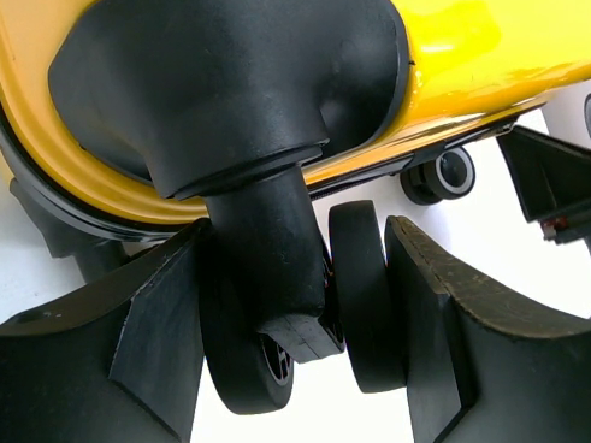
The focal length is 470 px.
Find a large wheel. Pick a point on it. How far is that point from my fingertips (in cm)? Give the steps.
Where the fingertips would meet: at (288, 225), depth ≈ 14.9 cm
Large wheel: at (252, 371), depth ≈ 11.3 cm
Forward = object depth - fingertip depth = 11.3 - 14.9 = -3.6 cm
Right of the fingertips ≈ -0.7 cm
Down from the fingertips ≈ 3.1 cm
Distance = √(forward² + right² + down²) = √((-3.6)² + (-0.7)² + 3.1²) = 4.8 cm
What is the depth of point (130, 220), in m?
0.141
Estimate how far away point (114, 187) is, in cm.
12.8
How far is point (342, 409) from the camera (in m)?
0.350
